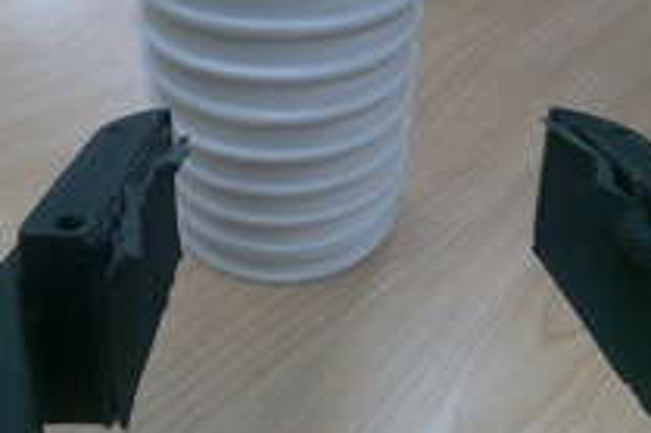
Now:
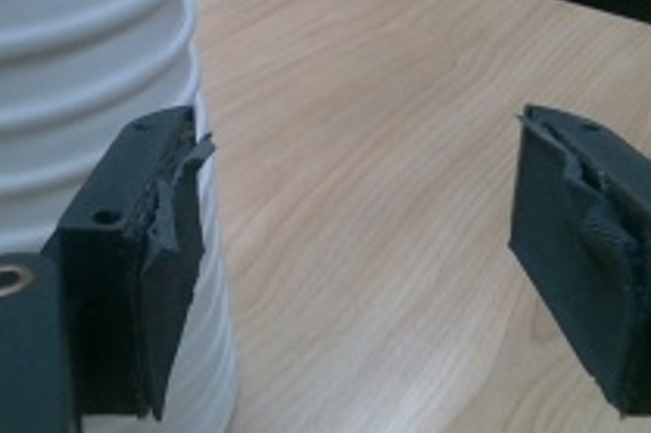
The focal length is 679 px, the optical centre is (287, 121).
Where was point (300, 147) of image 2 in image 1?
[436, 25]
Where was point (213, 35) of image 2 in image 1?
out of view
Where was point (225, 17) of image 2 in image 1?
out of view
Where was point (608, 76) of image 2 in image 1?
out of view
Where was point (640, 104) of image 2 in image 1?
out of view
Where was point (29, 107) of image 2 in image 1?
out of view
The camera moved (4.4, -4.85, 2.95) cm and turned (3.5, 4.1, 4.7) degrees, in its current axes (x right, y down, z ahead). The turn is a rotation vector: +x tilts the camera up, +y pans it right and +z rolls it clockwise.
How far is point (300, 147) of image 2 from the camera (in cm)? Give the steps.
In image 1: (436, 25)
Lens distortion: small
Without the rotation = (436, 25) rotated by (-3.5, -4.1, -4.7) degrees = (378, 58)
Disparity in y = 58 - 147 = -89 px
Pixels from centre = 58 - 121 = -63 px
Depth = (focal length · move down - pixels from centre · move ahead) / disparity = (679 · (-4.85) - (-63) · 2.95) / (-89) = (-3293.15 - (-185.85)) / (-89) = -3107.3 / (-89) = 34.9 cm
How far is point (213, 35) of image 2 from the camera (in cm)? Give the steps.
In image 1: out of view, so can't triangulate
Depth by eye ≈ 45.4 cm
